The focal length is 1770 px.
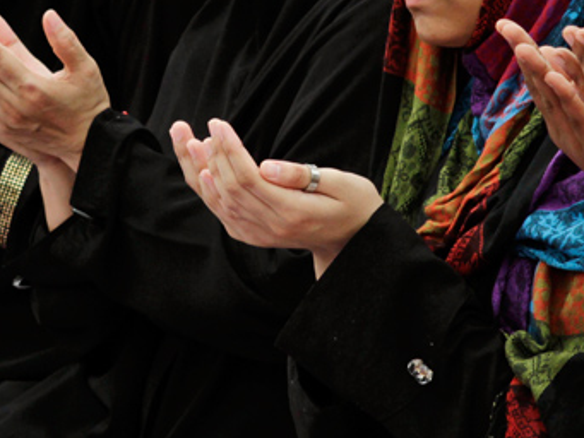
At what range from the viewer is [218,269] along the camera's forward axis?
6.86 ft

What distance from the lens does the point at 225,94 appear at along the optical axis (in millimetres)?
2326

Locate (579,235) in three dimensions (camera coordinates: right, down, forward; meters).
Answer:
(0.28, 0.02, 1.78)

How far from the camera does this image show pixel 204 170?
6.08ft

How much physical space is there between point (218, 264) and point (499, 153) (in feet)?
1.25

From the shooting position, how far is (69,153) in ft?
7.11

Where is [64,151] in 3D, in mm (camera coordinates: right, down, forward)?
(-280, -83, 2170)

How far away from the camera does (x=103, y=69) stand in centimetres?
271

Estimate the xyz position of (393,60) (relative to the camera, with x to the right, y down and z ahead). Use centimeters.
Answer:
(12, -19, 208)

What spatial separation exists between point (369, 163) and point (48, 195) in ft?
1.35

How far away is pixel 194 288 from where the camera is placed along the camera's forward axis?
2117 mm

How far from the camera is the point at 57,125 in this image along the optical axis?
7.00 ft

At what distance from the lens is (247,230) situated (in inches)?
73.7

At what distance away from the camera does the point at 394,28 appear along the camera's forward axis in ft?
6.78
